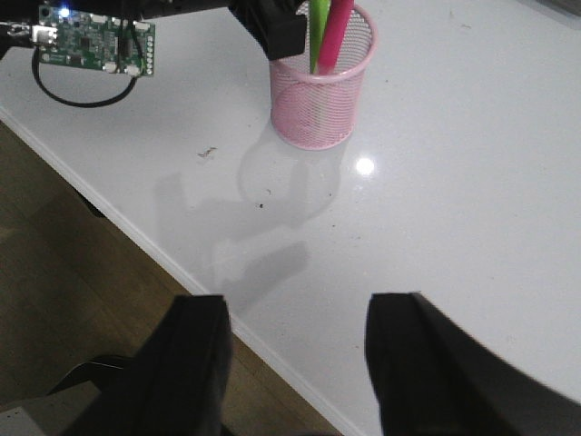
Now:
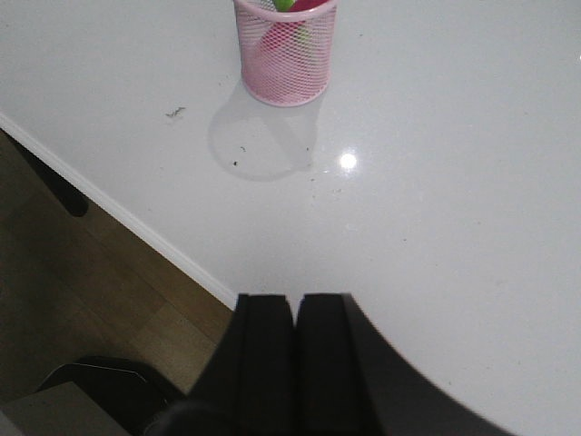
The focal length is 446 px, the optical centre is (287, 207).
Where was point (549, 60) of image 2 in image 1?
[571, 113]
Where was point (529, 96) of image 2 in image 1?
[549, 150]
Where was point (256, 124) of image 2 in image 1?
[282, 167]
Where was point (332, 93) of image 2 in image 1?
[357, 138]
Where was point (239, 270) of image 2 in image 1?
[261, 311]
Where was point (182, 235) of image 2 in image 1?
[209, 274]
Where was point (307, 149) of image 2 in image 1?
[330, 194]
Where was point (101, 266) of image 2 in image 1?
[121, 267]
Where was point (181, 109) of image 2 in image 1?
[212, 149]
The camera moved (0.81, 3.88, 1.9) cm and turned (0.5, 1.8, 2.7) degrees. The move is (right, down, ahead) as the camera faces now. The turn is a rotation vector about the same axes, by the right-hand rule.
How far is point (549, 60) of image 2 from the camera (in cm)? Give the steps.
Same point in image 1: (571, 113)
Lens distortion: small
With the camera's turn undone = (571, 113) rotated by (-0.5, -1.8, -2.7) degrees = (547, 106)
Shift in y = 106 - 60 = 46 px
Pixels from centre = 106 - 207 = -101 px
Depth = (focal length × move down - pixels from centre × move ahead) / shift = (446 × 3.88 - (-101) × 1.9) / 46 = (1730.48 - (-191.9)) / 46 = 1922.38 / 46 = 41.8 cm
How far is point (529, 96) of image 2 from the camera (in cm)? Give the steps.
Same point in image 1: (549, 150)
Lens distortion: small
With the camera's turn undone = (549, 150) rotated by (-0.5, -1.8, -2.7) degrees = (527, 143)
Shift in y = 143 - 96 = 47 px
Pixels from centre = 143 - 207 = -64 px
Depth = (focal length × move down - pixels from centre × move ahead) / shift = (446 × 3.88 - (-64) × 1.9) / 47 = (1730.48 - (-121.6)) / 47 = 1852.08 / 47 = 39.4 cm
